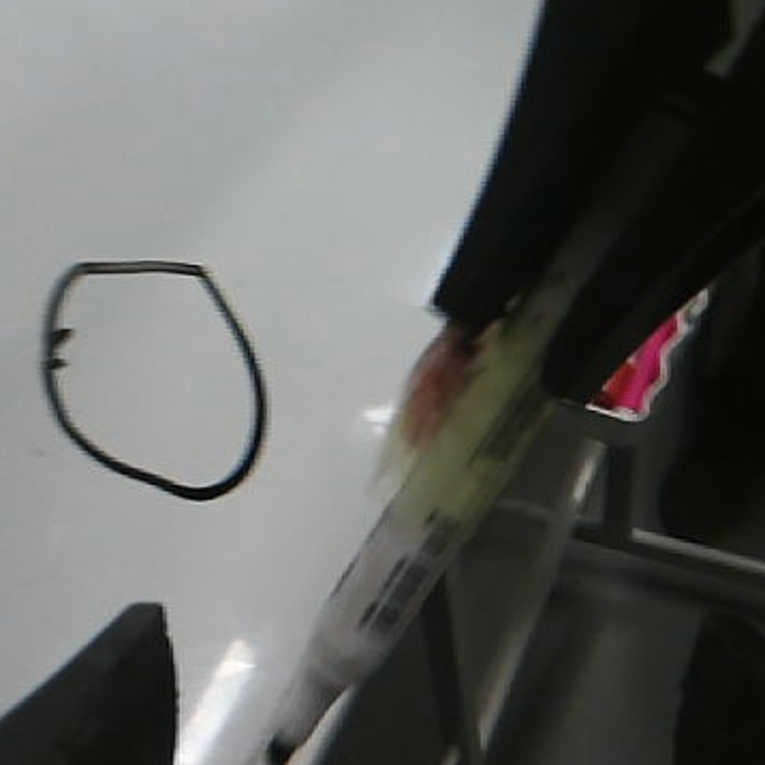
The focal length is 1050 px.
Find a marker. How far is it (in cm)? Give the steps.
Location: (460, 473)
Edge pixels: (391, 498), (462, 542)
Apparent size = √((462 − 391)² + (542 − 498)²) = 84 px
Physical size ≈ 1.5 cm
Depth = focal length × physical size ÷ apparent size = 1050 × 1.5 ÷ 84 = 18.8 cm
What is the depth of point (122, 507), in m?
0.306
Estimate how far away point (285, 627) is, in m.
0.317
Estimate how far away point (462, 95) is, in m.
0.467
